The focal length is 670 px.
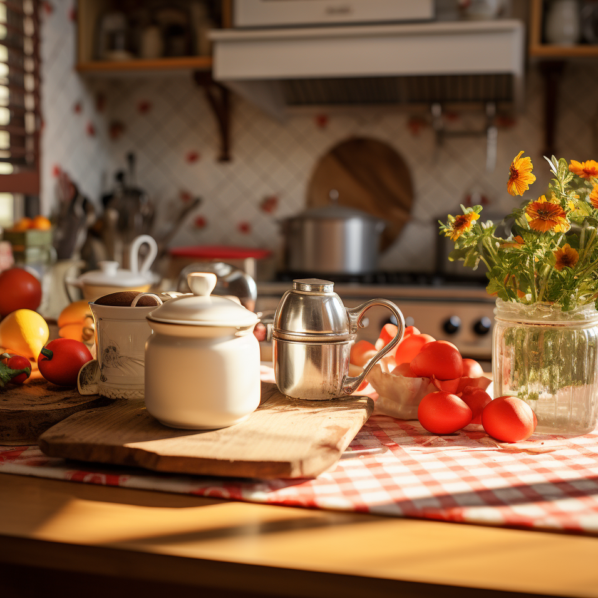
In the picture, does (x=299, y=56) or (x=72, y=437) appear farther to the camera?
(x=299, y=56)

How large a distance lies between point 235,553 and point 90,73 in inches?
106

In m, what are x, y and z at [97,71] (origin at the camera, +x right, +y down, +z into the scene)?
(-0.84, -0.94, 2.78)

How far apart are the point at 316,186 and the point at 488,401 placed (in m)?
2.12

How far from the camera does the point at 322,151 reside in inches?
114

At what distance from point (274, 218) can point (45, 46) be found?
113 cm

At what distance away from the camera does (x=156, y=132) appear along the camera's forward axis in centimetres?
306

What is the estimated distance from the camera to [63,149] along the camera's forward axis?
276 centimetres

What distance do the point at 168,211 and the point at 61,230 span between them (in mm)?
705

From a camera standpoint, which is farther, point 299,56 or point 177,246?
point 177,246

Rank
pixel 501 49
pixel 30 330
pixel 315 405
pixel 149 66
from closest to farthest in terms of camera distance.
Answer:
pixel 315 405
pixel 30 330
pixel 501 49
pixel 149 66

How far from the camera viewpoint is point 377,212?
2855mm

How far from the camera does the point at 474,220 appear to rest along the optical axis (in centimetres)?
82

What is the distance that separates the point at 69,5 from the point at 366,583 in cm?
282

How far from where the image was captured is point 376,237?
2.56 metres

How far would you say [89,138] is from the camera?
2.96m

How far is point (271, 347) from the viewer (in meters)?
1.29

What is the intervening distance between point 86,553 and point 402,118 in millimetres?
2539

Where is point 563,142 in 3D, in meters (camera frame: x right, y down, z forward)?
(1.08, -0.64, 2.71)

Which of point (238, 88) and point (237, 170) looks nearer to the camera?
point (238, 88)

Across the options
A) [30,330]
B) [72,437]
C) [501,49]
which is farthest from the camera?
[501,49]

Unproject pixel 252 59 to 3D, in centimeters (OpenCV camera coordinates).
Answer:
(-17, -84, 235)

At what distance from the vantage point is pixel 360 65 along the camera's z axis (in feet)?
7.48
